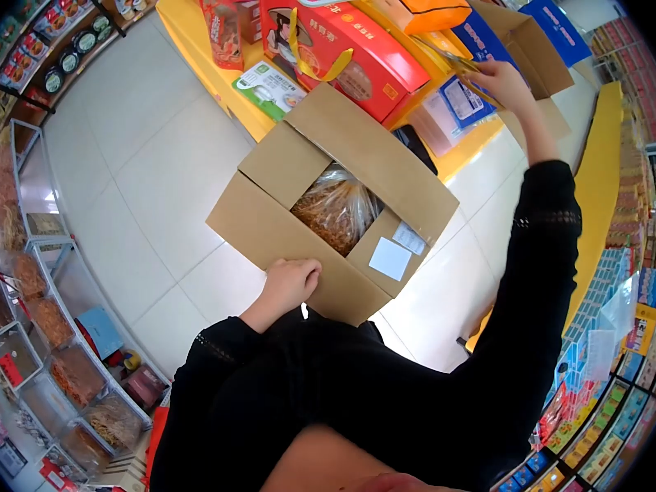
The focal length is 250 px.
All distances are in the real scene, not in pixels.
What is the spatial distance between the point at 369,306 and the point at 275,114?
483 mm

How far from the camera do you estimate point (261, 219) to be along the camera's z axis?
0.437m

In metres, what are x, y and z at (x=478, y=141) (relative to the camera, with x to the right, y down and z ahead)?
(0.510, -0.343, 0.687)

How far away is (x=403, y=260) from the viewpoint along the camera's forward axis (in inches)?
18.69

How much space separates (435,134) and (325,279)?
0.458m

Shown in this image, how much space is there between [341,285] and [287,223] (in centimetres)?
15.1

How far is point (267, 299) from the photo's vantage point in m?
0.395

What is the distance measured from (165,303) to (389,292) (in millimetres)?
1345

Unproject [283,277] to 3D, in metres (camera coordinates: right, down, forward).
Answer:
(-0.071, 0.050, 0.404)

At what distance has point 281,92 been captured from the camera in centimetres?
53.6

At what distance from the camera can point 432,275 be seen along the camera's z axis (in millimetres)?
1389

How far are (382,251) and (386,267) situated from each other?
0.032 m

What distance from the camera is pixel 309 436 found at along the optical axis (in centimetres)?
17.8

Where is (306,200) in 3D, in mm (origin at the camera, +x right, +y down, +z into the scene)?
(-41, -87, 482)

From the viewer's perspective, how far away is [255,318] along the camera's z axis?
378mm

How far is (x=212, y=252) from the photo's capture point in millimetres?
1185

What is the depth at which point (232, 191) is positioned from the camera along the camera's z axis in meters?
0.426
